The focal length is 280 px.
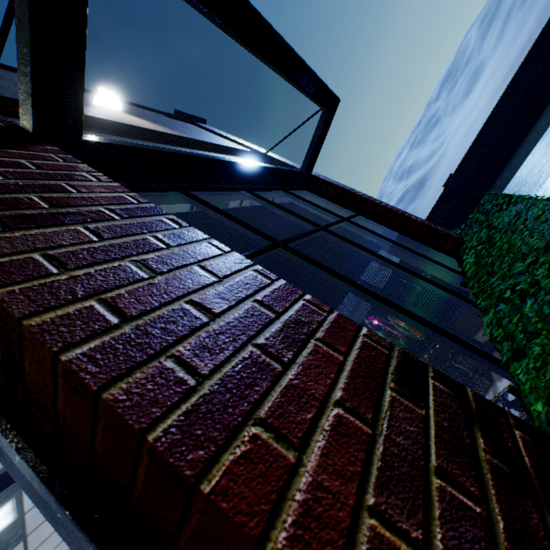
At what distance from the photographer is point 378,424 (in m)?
0.61

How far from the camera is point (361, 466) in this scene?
51 cm

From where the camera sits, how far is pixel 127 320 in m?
0.62

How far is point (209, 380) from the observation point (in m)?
0.56

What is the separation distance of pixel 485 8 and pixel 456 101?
18.3 meters

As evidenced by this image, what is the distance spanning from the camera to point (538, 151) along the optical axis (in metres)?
7.88

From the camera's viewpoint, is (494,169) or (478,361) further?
(494,169)

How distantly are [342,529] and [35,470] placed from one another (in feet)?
2.00

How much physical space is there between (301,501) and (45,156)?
1.65 m

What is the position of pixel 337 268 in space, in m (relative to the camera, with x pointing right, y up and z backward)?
(0.68, 0.07, -3.07)

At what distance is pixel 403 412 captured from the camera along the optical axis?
67 centimetres

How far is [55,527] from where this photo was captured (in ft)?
2.59

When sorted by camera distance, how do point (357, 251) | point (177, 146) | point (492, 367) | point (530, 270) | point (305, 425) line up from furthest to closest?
1. point (177, 146)
2. point (357, 251)
3. point (530, 270)
4. point (492, 367)
5. point (305, 425)

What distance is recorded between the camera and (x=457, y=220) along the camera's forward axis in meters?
11.7

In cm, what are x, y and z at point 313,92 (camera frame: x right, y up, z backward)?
(52, 248, -385)

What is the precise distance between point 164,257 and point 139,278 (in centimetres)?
15

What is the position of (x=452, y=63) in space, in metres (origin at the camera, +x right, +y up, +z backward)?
(34.24, 40.96, -54.93)

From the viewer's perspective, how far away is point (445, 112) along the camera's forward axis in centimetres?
5064

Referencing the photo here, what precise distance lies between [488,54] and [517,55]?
26.7 meters

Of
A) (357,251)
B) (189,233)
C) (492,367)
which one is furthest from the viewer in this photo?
(357,251)

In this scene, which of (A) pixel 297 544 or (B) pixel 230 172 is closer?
(A) pixel 297 544

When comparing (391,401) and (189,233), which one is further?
(189,233)

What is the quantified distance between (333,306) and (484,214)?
328 centimetres
